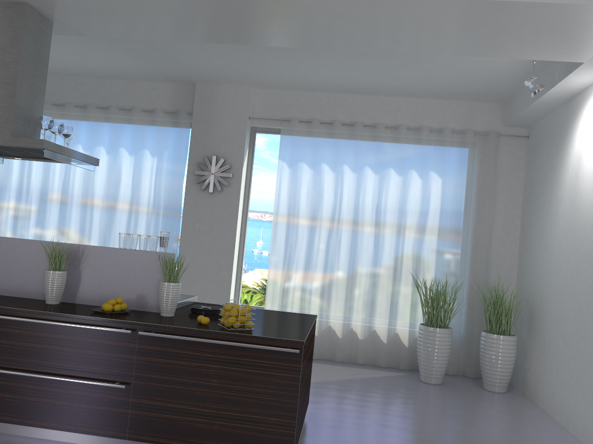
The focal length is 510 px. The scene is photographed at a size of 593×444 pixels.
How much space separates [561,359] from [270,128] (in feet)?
14.5

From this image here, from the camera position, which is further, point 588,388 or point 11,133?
point 588,388

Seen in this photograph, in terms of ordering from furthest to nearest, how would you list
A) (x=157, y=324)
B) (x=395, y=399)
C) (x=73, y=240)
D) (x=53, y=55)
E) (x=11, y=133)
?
(x=73, y=240)
(x=53, y=55)
(x=395, y=399)
(x=11, y=133)
(x=157, y=324)

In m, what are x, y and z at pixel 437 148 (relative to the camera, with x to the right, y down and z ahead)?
(1.82, -0.94, 6.61)

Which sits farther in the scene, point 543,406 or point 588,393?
point 543,406

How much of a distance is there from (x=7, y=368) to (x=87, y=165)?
2.02m

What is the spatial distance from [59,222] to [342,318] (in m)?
4.05

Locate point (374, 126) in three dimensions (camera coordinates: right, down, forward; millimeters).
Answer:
(1014, -1240, 6686)

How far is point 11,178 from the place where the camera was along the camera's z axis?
23.6 feet

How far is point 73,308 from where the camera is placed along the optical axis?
3.67 metres

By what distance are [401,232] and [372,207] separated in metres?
0.49

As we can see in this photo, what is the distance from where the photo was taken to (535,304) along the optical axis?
5735 mm

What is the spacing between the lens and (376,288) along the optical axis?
6.61 metres

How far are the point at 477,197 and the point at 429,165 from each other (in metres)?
0.73

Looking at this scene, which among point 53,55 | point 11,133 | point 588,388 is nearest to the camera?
point 11,133

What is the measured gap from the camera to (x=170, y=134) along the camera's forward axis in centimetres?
701

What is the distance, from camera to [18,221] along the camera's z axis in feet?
23.3

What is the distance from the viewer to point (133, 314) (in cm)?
363

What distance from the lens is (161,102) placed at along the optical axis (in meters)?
7.08

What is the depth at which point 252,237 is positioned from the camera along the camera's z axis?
698cm

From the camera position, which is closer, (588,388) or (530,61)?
(588,388)

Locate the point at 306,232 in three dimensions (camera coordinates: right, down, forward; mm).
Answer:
(132, 139, 6673)

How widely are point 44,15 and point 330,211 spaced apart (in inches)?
150
